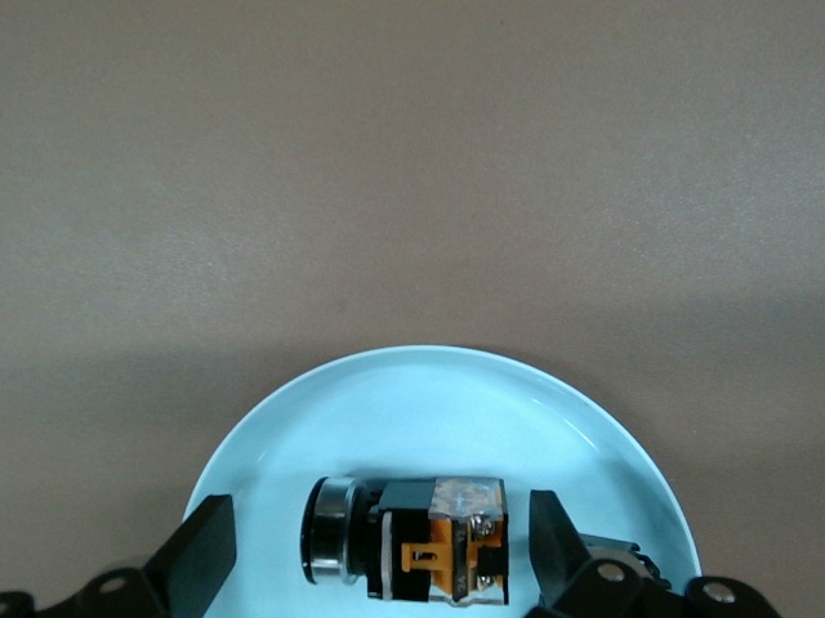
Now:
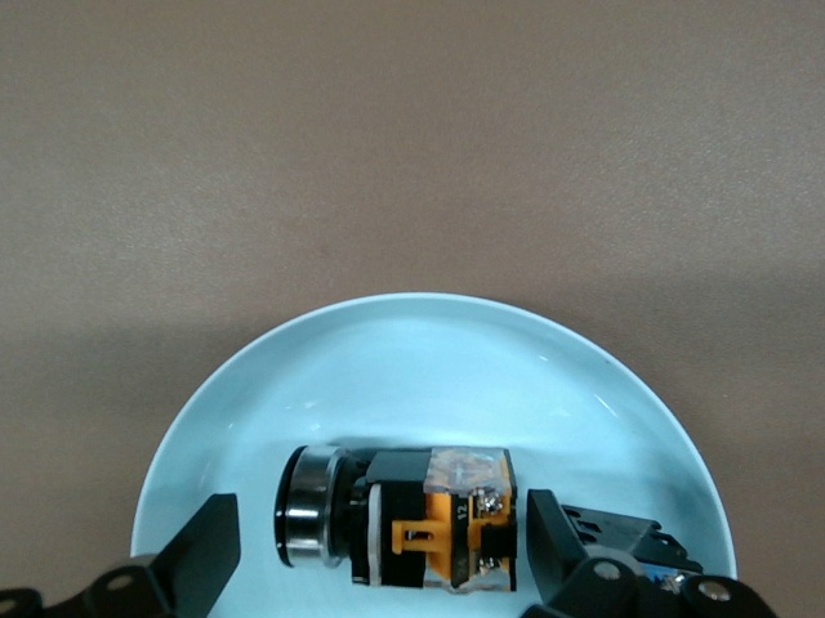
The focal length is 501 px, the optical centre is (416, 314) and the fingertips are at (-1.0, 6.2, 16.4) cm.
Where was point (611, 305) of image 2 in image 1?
[592, 352]
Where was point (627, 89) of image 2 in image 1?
[601, 166]
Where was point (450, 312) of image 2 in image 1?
[452, 360]
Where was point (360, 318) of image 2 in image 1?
[372, 365]
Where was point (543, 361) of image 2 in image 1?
[533, 402]
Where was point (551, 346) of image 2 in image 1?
[539, 390]
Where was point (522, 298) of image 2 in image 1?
[514, 346]
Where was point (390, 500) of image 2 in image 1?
[399, 526]
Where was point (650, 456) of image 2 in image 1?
[628, 485]
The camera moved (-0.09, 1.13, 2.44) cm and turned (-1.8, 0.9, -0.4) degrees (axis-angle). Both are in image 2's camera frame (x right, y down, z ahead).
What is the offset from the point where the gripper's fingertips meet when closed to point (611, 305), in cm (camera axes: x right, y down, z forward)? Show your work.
Same point in image 1: (592, 352)
Lens distortion: small
Without the rotation = (592, 352) rotated by (1.8, -0.9, 0.4) degrees = (583, 337)
Parallax in y = 337 − 305 = 32 px
Pixels from centre = 337 − 314 = 23 px
Depth = (focal length × move down − pixels from centre × move ahead) ÷ parallax = (501 × 1.13 − 23 × 2.44) ÷ 32 = (566.13 − 56.12) ÷ 32 = 510.01 ÷ 32 = 15.9 cm
Right of the camera = (x − centre x) × depth ÷ focal length = (611 − 416) × 15.9 ÷ 501 = 6.2 cm
Down from the camera = (y − centre y) × depth ÷ focal length = (305 − 314) × 15.9 ÷ 501 = -0.3 cm
Offset = (right, down, depth) − fingertips = (6.2, -0.3, 15.9) − (-1.0, 6.2, 16.4) = (7.2, -6.5, -0.5) cm
Between the fingers? no
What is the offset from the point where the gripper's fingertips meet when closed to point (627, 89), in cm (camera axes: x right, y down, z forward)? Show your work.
Same point in image 1: (601, 166)
Lens distortion: small
Without the rotation = (601, 166) rotated by (1.8, -0.9, 0.4) degrees = (595, 151)
Parallax in y = 151 − 89 = 62 px
Pixels from centre = 151 − 314 = -163 px
Depth = (focal length × move down − pixels from centre × move ahead) ÷ parallax = (501 × 1.13 − (-163) × 2.44) ÷ 62 = (566.13 − (-397.72)) ÷ 62 = 963.85 ÷ 62 = 15.5 cm
Right of the camera ≈ 6.6 cm
Down from the camera ≈ -7.1 cm
Offset = (right, down, depth) − fingertips = (6.6, -7.1, 15.5) − (-1.0, 6.2, 16.4) = (7.6, -13.3, -0.9) cm
Between the fingers? no
